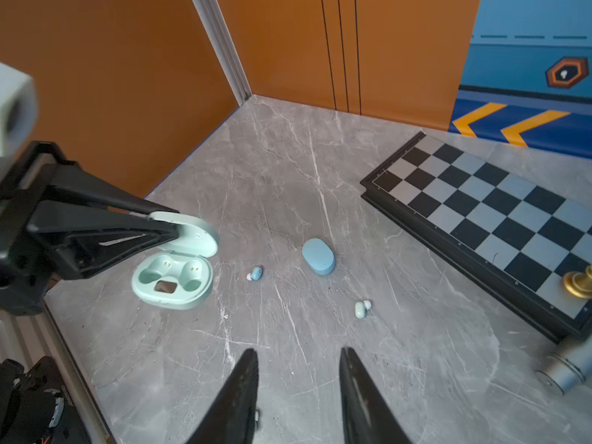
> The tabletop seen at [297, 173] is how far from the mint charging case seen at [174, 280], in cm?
39.6 centimetres
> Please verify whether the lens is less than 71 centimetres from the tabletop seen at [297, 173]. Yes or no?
Yes
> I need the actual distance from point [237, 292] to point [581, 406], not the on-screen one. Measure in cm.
43.4 centimetres
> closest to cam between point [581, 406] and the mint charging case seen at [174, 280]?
The mint charging case seen at [174, 280]
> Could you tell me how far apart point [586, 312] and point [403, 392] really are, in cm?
21.2 centimetres
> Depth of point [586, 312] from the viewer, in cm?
27.1 centimetres
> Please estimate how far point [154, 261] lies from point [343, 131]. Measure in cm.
50.2 centimetres
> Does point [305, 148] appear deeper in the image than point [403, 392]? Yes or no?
Yes
